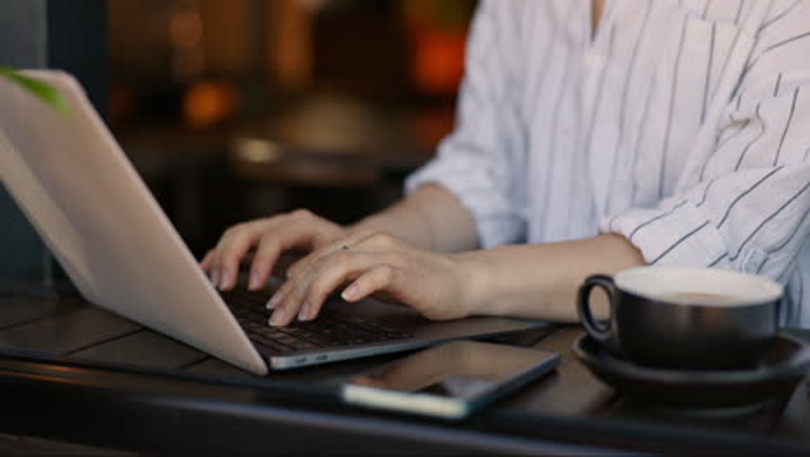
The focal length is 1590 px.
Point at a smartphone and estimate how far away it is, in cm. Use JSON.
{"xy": [449, 378], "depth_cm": 93.7}
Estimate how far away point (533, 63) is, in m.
1.528
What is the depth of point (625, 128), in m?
1.389
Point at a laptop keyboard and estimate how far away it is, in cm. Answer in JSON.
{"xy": [303, 331], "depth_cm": 104.4}
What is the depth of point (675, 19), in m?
1.325
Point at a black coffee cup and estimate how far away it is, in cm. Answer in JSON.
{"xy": [684, 317], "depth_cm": 88.7}
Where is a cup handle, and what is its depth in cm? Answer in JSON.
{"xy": [589, 314], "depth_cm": 94.8}
